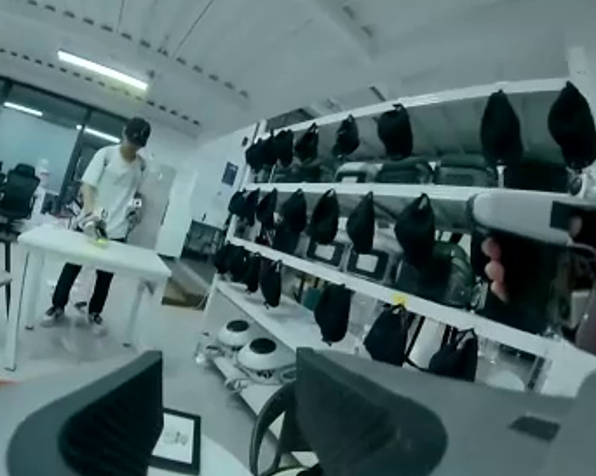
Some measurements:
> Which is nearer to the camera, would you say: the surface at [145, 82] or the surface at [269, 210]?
In the comparison between the surface at [145, 82] and the surface at [269, 210], the closer to the camera is the surface at [269, 210].
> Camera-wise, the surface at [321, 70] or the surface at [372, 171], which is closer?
When the surface at [321, 70] and the surface at [372, 171] are compared by distance to the camera, the closer is the surface at [372, 171].
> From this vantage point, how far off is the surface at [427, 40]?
Judging by eye, the surface at [427, 40] is 5.7 feet from the camera.
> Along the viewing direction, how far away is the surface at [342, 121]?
The surface at [342, 121] is at a depth of 4.4 feet.
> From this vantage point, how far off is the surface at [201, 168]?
Seen from the camera, the surface at [201, 168] lies at a depth of 15.7 feet.
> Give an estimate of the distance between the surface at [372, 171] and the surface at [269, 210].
As the crow flies, the surface at [372, 171] to the surface at [269, 210] is 2.1 feet.
